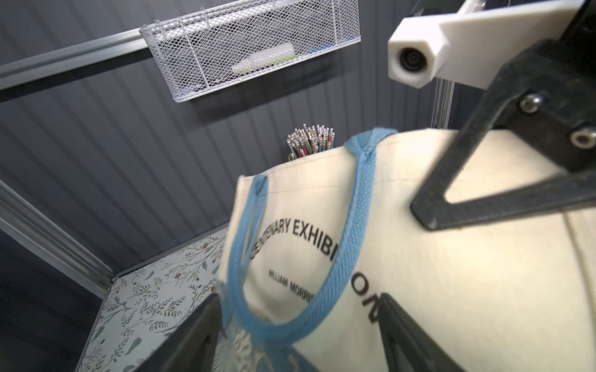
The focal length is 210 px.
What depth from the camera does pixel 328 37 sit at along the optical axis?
1.347ft

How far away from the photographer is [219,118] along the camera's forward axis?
51.9cm

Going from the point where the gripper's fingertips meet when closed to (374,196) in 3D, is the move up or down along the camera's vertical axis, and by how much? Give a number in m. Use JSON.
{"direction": "up", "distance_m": 0.045}

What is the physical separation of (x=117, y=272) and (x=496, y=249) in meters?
0.841

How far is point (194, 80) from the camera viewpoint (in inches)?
14.44

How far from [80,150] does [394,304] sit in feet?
2.086

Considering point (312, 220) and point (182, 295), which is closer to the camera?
point (312, 220)

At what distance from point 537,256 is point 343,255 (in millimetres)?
72

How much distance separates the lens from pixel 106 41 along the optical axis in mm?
382

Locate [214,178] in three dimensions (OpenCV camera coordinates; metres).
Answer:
(-0.234, -0.017, 0.587)

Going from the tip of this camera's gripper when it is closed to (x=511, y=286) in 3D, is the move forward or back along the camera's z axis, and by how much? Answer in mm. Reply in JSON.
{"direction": "back", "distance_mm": 19}

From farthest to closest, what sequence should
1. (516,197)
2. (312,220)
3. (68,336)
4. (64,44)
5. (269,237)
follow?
(68,336), (64,44), (269,237), (312,220), (516,197)

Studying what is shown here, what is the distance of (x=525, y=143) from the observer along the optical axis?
88 millimetres

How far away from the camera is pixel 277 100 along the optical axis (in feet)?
1.800

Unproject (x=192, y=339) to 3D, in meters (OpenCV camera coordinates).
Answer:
(-0.036, 0.049, 0.071)

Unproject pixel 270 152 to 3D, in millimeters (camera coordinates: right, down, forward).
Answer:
(-80, -90, 607)

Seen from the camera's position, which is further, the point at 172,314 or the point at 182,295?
the point at 182,295

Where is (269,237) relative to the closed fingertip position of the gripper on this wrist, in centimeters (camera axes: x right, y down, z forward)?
(-2.1, -1.3, 6.4)

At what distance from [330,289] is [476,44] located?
14.1 cm

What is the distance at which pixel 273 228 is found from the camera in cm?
16.0

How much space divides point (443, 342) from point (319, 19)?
0.470 metres

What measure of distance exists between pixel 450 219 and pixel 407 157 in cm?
3.8

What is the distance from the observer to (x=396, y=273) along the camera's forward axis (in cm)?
9.4

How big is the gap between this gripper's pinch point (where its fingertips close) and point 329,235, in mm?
41

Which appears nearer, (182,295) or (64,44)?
(64,44)

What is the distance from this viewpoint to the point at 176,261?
0.567 m

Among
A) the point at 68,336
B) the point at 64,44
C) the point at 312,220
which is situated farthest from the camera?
the point at 68,336
